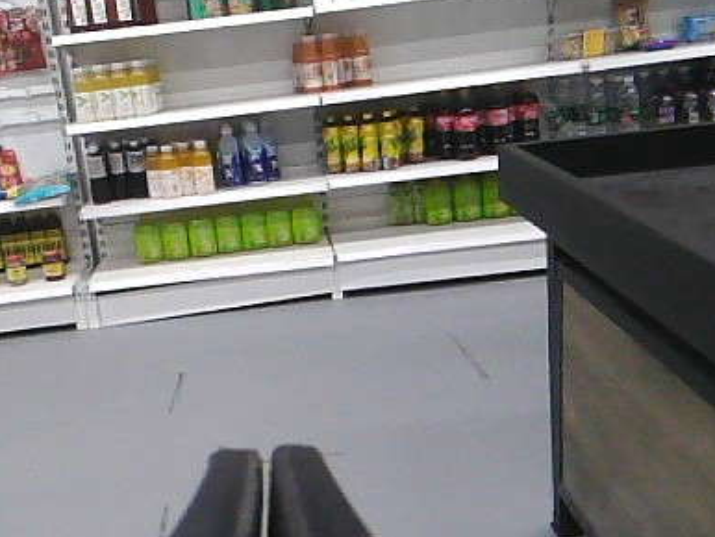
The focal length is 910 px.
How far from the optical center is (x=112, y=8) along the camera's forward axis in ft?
9.723

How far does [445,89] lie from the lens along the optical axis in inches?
131.85

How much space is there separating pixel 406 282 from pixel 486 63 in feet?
2.877

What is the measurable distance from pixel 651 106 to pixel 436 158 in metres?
0.744

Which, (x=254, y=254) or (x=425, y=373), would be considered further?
(x=254, y=254)

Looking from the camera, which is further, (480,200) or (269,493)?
(480,200)

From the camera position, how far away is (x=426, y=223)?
3.495 metres

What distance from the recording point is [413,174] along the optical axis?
126.74 inches

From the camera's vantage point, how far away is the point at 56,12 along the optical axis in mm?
3207

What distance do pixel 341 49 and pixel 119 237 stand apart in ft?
3.603

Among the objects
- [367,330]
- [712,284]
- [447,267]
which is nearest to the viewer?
[712,284]

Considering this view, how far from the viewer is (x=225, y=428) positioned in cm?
228.6

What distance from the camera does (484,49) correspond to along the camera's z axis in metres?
3.434

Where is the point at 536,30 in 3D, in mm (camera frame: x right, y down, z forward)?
(639, -862, 3439)

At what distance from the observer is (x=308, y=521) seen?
95 millimetres

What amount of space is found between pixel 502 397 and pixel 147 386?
3.281 feet

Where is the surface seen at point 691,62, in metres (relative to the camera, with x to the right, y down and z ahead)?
(1.156, -0.721, 3.382)

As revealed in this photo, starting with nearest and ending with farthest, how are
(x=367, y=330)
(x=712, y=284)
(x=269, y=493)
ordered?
(x=269, y=493)
(x=712, y=284)
(x=367, y=330)

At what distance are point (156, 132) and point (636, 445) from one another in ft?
7.800

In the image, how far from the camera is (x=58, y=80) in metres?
3.237

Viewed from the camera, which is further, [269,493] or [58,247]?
[58,247]

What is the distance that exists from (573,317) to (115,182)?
2078mm

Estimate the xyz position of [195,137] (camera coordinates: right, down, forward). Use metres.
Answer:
(-0.595, -0.481, 3.335)
